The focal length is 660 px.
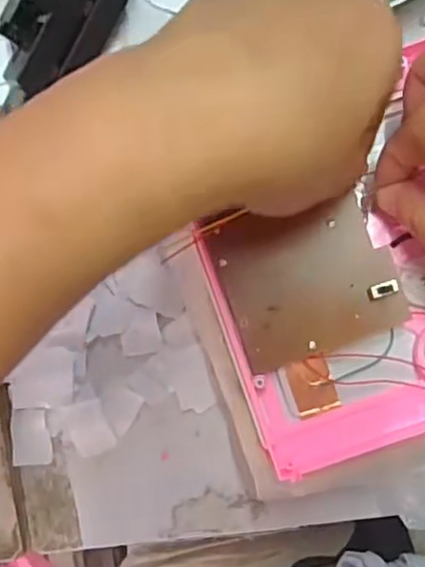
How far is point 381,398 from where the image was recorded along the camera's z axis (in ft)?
0.979

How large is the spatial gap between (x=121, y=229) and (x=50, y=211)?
0.058 ft

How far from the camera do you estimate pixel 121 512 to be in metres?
0.341

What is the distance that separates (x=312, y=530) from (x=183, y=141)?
306 mm

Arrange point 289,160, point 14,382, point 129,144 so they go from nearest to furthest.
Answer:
point 129,144 → point 289,160 → point 14,382

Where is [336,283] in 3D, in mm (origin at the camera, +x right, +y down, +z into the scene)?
(56, 1, 291)

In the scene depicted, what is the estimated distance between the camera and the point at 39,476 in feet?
1.133

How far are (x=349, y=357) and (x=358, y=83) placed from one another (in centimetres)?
13.2

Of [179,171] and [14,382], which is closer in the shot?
[179,171]

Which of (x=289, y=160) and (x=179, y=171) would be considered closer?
(x=179, y=171)

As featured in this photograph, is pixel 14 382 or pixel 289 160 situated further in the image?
pixel 14 382

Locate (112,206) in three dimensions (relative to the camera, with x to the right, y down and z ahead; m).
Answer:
(-0.025, -0.018, 0.175)

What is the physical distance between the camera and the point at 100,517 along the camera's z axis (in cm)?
34.1

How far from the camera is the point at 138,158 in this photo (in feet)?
0.575

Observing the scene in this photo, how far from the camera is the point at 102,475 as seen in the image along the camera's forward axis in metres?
0.340

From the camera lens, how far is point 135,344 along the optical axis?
1.109ft

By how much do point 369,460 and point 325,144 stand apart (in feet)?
0.504

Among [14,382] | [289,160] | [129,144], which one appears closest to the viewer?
[129,144]

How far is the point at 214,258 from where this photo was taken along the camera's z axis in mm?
299

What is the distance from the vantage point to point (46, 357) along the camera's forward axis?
1.102 feet

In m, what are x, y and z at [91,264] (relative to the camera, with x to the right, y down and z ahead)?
(-0.031, -0.004, 0.179)

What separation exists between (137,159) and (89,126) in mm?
15

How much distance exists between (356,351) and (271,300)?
1.85 inches
